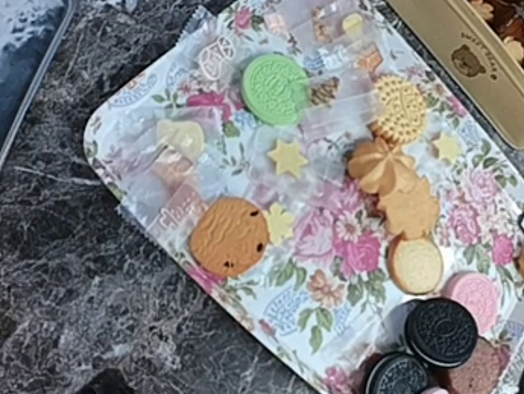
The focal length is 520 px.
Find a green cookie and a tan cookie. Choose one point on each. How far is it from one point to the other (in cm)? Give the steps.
Green cookie: pixel (274, 79), depth ≈ 30.9 cm
Tan cookie: pixel (230, 239), depth ≈ 26.6 cm
Gap in the image plane ≈ 8.9 cm
Depth gap = 30.9 − 26.6 = 4.3 cm
Total distance = √(gap in the image plane² + depth gap²) = √(8.9² + 4.3²) = 9.9 cm
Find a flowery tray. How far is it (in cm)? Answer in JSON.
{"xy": [321, 300], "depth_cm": 28.6}
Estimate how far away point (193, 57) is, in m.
0.29
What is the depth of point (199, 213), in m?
0.26
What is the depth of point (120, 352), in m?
0.23
